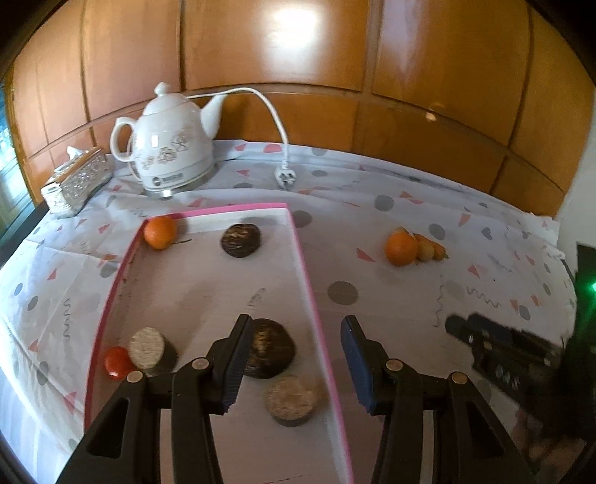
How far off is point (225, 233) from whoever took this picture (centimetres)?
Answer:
23.6 cm.
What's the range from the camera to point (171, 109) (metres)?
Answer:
0.263 m.
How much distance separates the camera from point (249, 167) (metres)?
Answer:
0.402 m.
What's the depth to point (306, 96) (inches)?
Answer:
14.2 in.
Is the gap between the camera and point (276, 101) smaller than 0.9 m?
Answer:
Yes.
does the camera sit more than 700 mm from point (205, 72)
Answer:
No.
